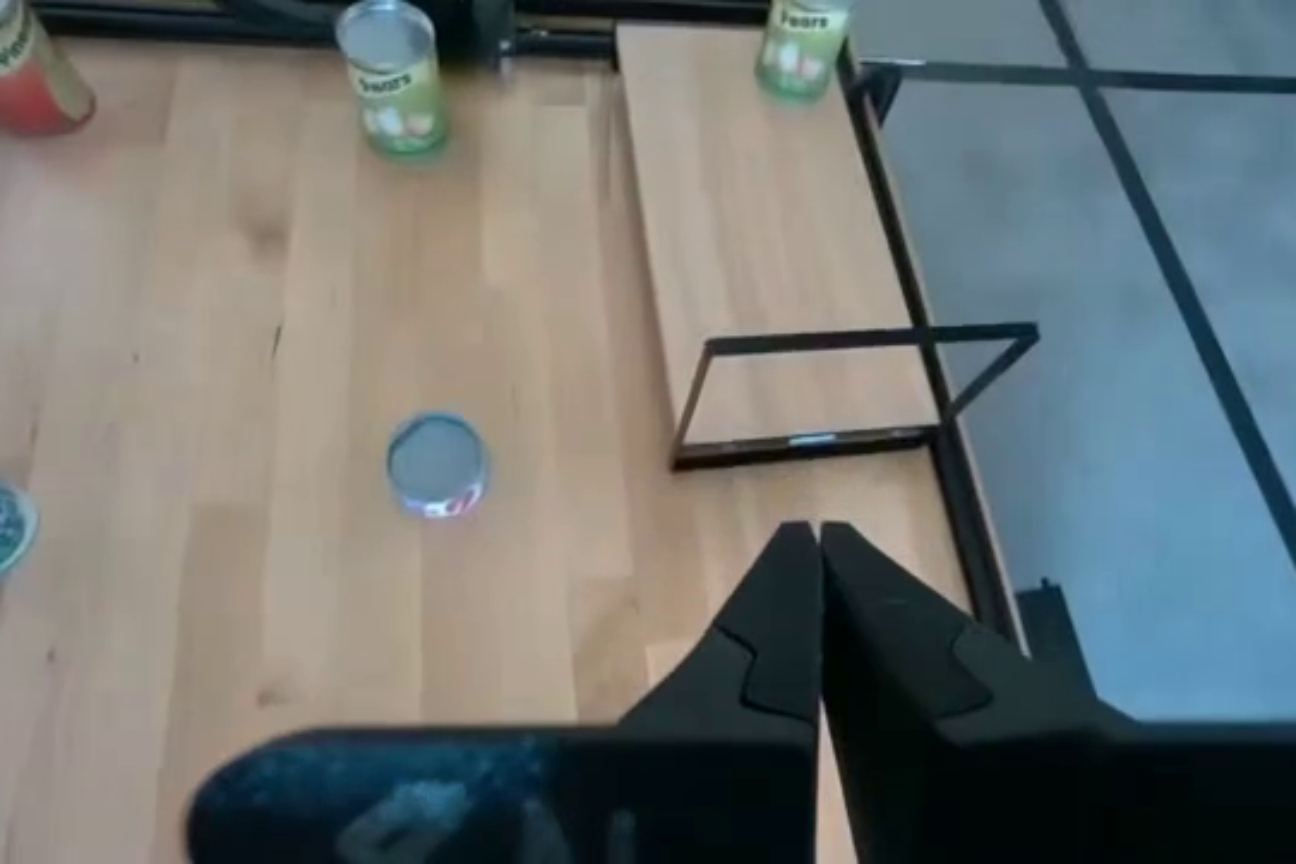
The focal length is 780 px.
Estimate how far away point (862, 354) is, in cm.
59.2
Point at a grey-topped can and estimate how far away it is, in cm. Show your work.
Location: (435, 454)
Edges: (438, 414), (438, 517)
Apparent size = 517 − 414 = 103 px
Real size ≈ 7.2 cm
Depth = focal length × real size ÷ apparent size = 780 × 7.2 ÷ 103 = 54.5 cm
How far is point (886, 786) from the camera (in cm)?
7.0
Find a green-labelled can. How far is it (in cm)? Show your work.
Location: (788, 39)
Edges: (763, 36), (838, 54)
Apparent size = √((838 − 763)² + (54 − 36)²) = 77 px
Real size ≈ 6.4 cm
Depth = focal length × real size ÷ apparent size = 780 × 6.4 ÷ 77 = 64.8 cm
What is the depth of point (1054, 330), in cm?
180.0
